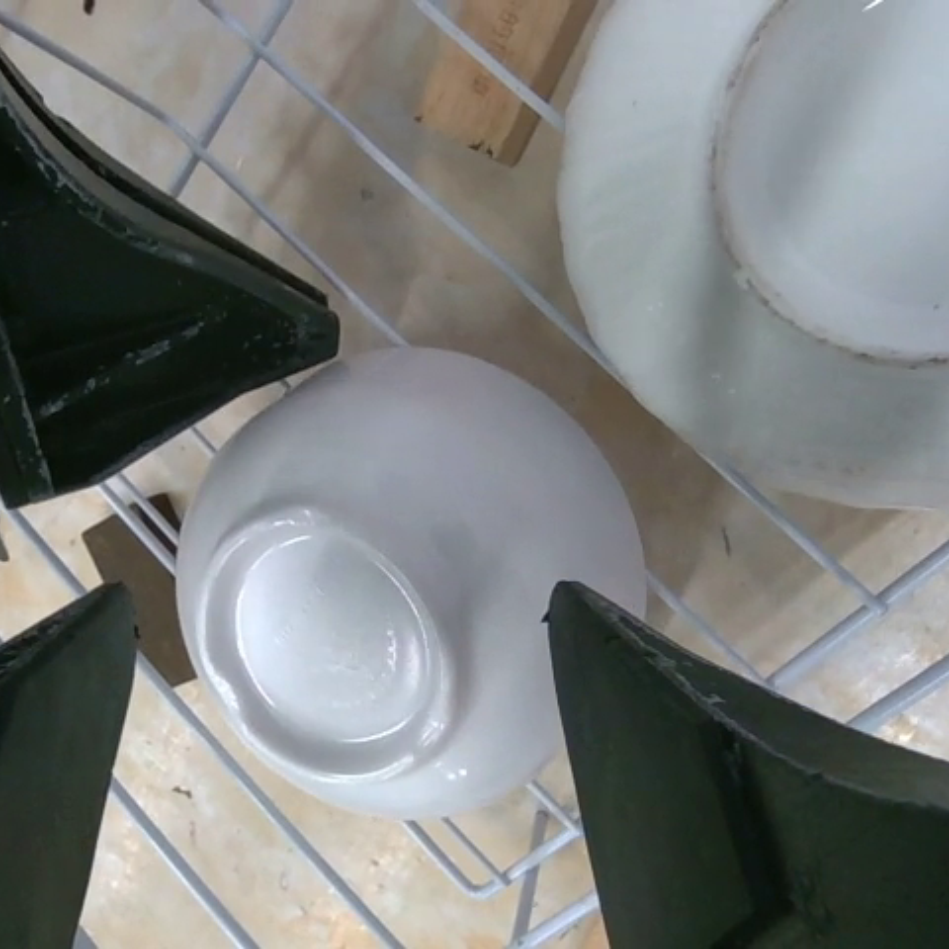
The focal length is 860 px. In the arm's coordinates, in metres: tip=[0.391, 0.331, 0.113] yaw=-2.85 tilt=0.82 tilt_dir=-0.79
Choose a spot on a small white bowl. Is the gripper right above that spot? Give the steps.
Small white bowl: at (406, 594)
Going straight down, the gripper lands at: (378, 576)
Error right in the image: about 0.004 m
Error up in the image: about -0.003 m
Image right, in the arm's axes = (cos(yaw), sin(yaw)) = (cos(-2.85), sin(-2.85)) = (-0.958, -0.287)
Image up, in the arm's axes = (-sin(yaw), cos(yaw)) = (0.287, -0.958)
Move = error right * image right + error up * image up = 0.004 * (-0.958, -0.287) + (-0.003) * (0.287, -0.958) = (-0.005, 0.002) m
New position = tip + move = (0.391, 0.331) + (-0.005, 0.002) = (0.386, 0.333) m
Length of the move = sqrt((-0.005)^2 + 0.002^2) = 0.005 m
Lined up (within 0.02 m)? 0.005 < 0.02, so yes
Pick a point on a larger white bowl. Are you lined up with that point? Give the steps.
Larger white bowl: at (910, 218)
Going straight down, the gripper lands at: (378, 576)
Error right in the image: about 0.079 m
Error up in the image: about 0.060 m
Image right, in the arm's axes = (cos(yaw), sin(yaw)) = (cos(-2.85), sin(-2.85)) = (-0.958, -0.287)
Image up, in the arm's axes = (-sin(yaw), cos(yaw)) = (0.287, -0.958)
Move = error right * image right + error up * image up = 0.079 * (-0.958, -0.287) + 0.060 * (0.287, -0.958) = (-0.058, -0.080) m
New position = tip + move = (0.391, 0.331) + (-0.058, -0.080) = (0.333, 0.251) m
Length of the move = sqrt((-0.058)^2 + (-0.080)^2) = 0.099 m
Lined up (within 0.02 m)? 0.099 >= 0.02, so no
